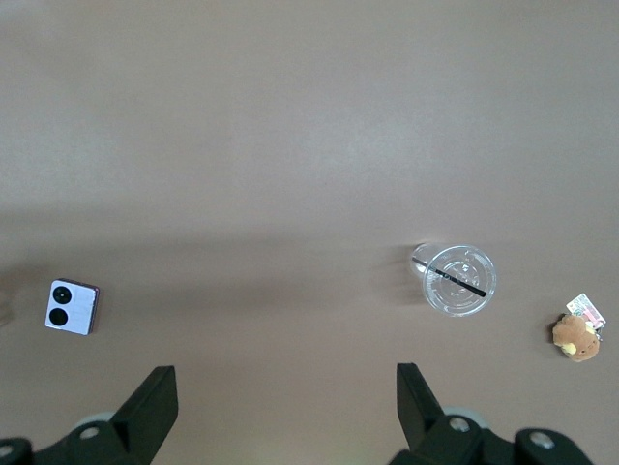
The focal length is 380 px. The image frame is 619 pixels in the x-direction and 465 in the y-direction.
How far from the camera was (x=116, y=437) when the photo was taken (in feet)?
0.337

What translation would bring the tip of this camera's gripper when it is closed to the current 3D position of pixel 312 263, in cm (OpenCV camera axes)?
(1.2, -1.1, 47.1)

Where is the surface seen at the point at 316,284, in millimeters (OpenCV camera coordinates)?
(8, 86, 639)

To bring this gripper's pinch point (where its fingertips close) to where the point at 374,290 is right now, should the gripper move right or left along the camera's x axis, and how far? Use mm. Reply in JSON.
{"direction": "right", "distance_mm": 118}

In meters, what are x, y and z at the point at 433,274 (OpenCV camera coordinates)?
(0.169, 0.056, 0.519)

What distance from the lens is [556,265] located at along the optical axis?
63.5cm

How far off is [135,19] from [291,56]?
252 mm

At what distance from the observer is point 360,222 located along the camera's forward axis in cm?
62.6

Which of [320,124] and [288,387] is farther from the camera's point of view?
[288,387]

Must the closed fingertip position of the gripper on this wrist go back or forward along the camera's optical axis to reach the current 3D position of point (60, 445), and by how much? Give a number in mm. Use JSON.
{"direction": "back", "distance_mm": 63}

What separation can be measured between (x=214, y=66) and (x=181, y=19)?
8.7 cm

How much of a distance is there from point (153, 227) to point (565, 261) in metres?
0.702

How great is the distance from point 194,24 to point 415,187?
0.438 meters

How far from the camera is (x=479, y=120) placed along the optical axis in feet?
1.985

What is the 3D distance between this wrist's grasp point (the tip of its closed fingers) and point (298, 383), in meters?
0.538

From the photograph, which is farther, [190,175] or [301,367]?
[301,367]

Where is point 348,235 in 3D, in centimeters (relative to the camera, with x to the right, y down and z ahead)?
(6.2, 0.3, 62.9)

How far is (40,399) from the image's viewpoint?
665mm

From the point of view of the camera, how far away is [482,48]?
0.591 meters

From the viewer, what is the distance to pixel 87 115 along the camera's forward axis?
60.4 cm

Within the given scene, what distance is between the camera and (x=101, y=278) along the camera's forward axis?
63.9cm

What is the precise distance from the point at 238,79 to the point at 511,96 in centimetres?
44.1

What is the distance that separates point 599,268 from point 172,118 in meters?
0.760

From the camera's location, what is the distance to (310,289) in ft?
2.100
